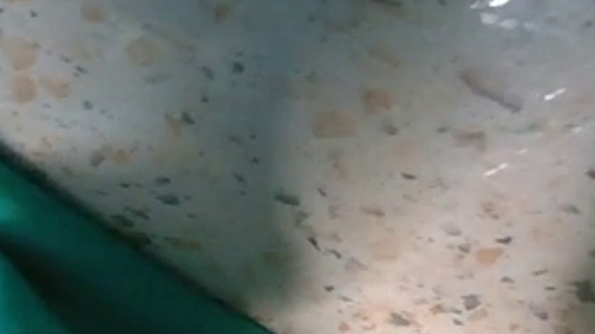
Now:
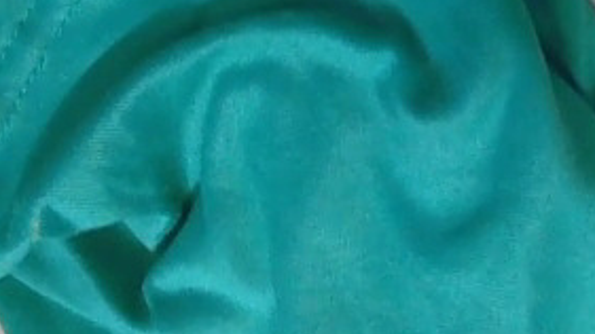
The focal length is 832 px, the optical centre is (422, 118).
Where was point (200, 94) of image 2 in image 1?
out of view
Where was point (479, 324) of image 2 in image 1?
out of view
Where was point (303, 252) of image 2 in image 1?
out of view
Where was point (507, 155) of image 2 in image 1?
out of view
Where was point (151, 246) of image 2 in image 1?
out of view
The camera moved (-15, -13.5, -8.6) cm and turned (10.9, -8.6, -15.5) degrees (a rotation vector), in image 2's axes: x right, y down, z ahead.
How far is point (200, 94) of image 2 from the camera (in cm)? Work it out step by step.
Same point in image 1: out of view, so can't triangulate
Depth by eye ≈ 15.5 cm
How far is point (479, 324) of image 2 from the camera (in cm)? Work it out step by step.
Same point in image 1: out of view, so can't triangulate
Depth by eye ≈ 15.5 cm
